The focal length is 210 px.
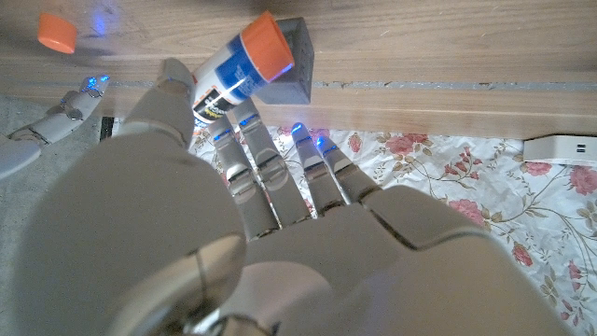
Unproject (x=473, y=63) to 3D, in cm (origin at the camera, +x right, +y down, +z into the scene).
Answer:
(19.0, -10.6, 22.1)

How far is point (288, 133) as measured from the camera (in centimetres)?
58.7

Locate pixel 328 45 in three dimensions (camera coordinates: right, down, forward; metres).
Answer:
(0.036, -0.122, 0.217)

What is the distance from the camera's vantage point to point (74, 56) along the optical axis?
29.9 centimetres

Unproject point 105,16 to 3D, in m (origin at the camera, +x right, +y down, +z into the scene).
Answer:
(-0.188, -0.144, 0.209)

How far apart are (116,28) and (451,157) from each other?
24.86 inches

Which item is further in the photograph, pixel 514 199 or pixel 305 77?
pixel 514 199

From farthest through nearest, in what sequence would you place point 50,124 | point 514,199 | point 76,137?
point 76,137, point 514,199, point 50,124

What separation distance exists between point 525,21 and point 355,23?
128 mm

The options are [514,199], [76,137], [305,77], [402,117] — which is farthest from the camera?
[76,137]

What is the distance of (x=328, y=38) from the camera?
20.7 cm

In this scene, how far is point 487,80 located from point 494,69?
25 mm

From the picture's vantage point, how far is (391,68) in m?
0.25

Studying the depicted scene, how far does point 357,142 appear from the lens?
1.772 ft

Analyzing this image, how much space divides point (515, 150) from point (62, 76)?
93.9 cm

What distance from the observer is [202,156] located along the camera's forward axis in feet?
2.12

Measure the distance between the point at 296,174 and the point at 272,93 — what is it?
0.36 m

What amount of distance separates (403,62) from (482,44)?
0.07 m

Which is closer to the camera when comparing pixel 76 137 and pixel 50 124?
pixel 50 124

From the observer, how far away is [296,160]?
57.5 cm

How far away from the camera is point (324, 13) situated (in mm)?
176

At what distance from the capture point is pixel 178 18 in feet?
0.66

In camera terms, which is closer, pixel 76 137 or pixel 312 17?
pixel 312 17
